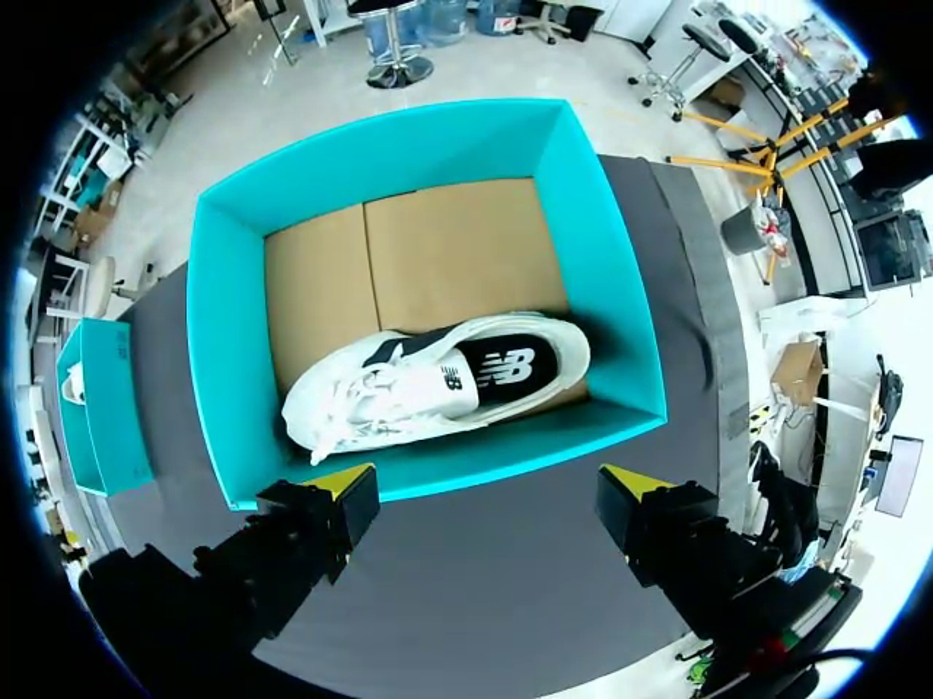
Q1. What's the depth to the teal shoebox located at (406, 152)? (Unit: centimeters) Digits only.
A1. 24

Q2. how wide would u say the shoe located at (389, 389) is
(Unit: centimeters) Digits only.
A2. 8

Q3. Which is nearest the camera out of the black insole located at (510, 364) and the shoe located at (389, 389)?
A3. shoe

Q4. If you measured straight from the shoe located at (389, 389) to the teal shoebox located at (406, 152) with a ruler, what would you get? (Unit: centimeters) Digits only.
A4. 22

